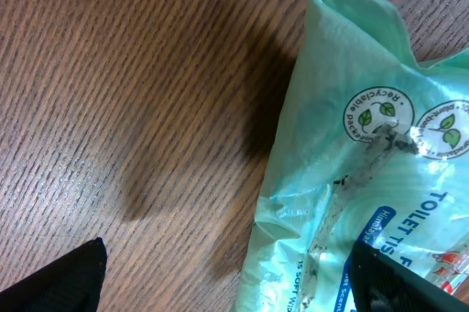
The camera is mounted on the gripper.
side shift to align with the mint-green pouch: 55 mm to the right.
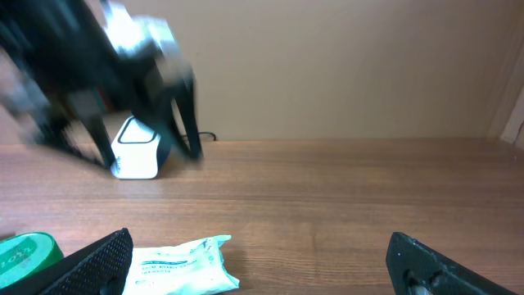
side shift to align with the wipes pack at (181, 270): 81 mm to the left.
